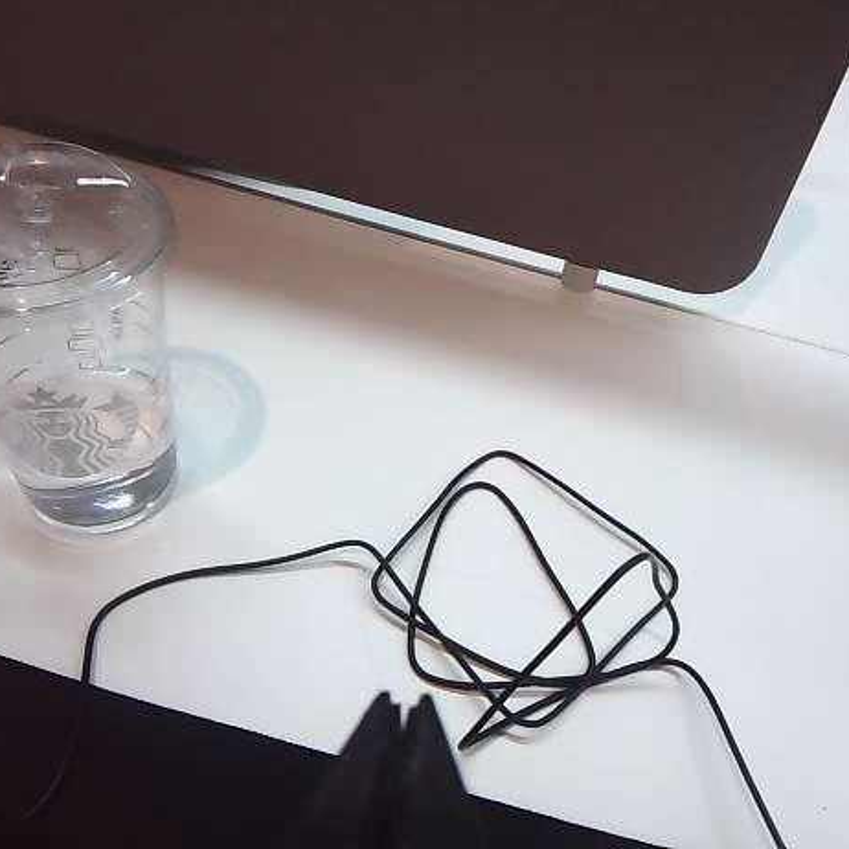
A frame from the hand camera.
lateral offset of the taller logo cup at pixel 63,335 from the gripper fingers in cm? Round it. Return JSON. Count right as positive.
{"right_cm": -14}
Moving forward 26 centimeters along where it's aimed, does the hand stay short of the taller logo cup at pixel 63,335? Return JSON.
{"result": false}
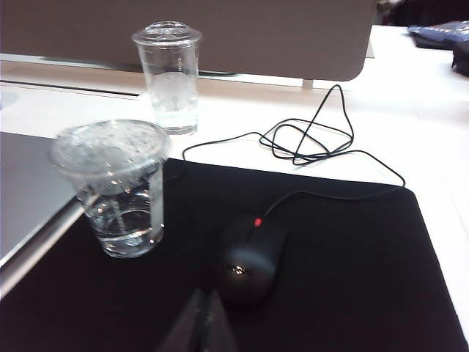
lateral offset of the taller logo cup at pixel 169,73 from the gripper fingers in cm? Round it. Return JSON. Count right as positive.
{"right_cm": -9}
Moving forward 97 centimeters along where it's aimed, does the hand stay short of the taller logo cup at pixel 169,73? Return JSON.
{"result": false}
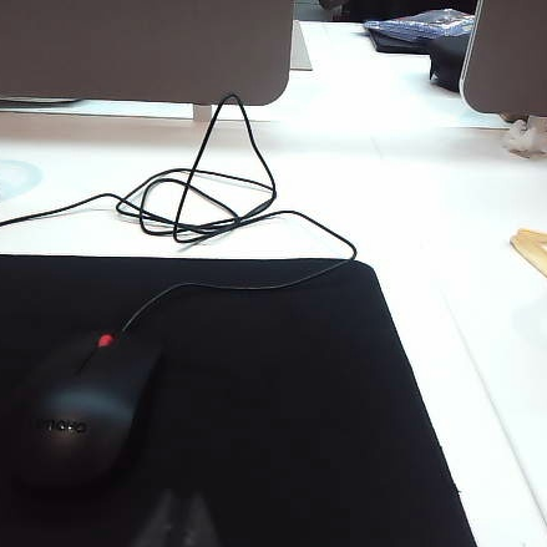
lateral offset of the black plastic mouse at pixel 80,409 from the gripper fingers in cm? Round it. Return JSON. Count right as positive.
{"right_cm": -6}
Moving forward 9 centimeters along where it's aimed, does the hand stay short of the black plastic mouse at pixel 80,409? Return JSON.
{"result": true}
